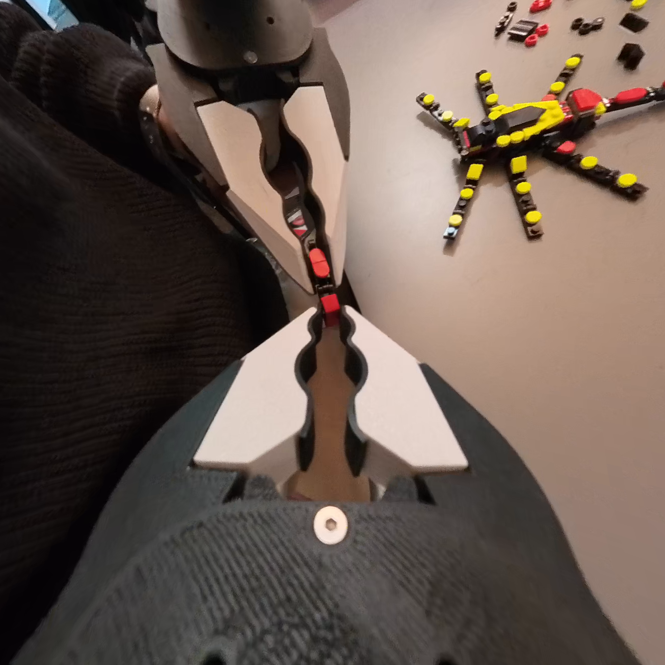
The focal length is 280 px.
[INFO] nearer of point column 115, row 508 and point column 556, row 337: point column 115, row 508
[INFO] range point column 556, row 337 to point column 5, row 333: 0.286 m
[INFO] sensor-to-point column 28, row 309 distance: 0.141 m
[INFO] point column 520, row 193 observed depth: 0.190 m
